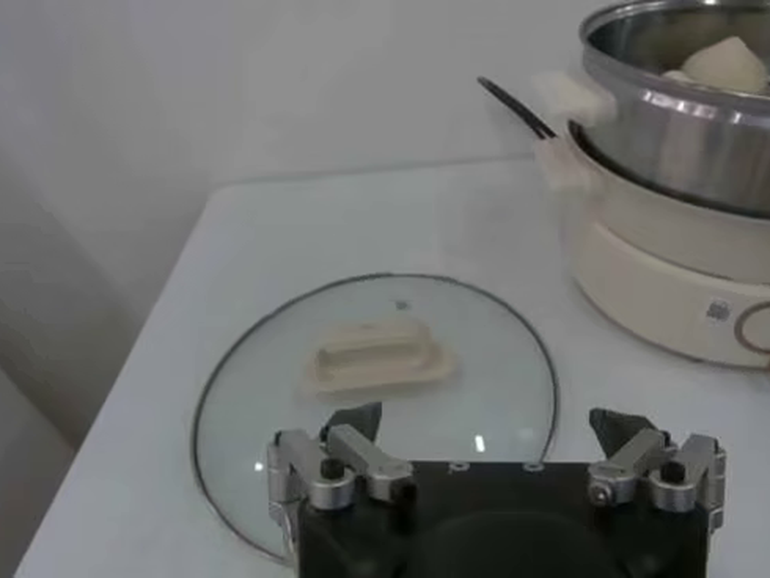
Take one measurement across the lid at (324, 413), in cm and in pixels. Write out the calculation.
Real size ~ 27.7 cm
Edge pixels: (193, 463), (536, 333)
Size in the image = sqrt((536 - 193)**2 + (463 - 333)**2) = 367 px
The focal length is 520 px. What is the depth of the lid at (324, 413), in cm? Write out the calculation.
Depth = focal length * real size / size in the image = 520 * 27.7 / 367 = 39.2 cm
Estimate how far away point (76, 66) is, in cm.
55.4
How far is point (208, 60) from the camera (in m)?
0.570
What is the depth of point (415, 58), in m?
0.603
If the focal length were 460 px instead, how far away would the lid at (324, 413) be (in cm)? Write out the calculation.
Depth = focal length * real size / size in the image = 460 * 27.7 / 367 = 34.7 cm
